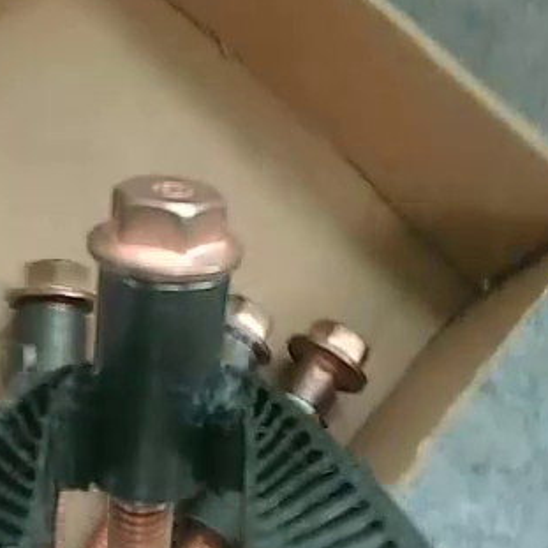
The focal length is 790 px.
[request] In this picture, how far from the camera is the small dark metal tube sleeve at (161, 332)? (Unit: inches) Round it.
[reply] approximately 4in
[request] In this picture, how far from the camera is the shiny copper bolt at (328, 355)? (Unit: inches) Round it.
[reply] approximately 7in
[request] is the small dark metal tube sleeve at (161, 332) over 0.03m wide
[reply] no
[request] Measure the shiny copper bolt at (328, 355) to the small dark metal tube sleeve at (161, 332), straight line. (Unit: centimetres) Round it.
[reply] approximately 8cm
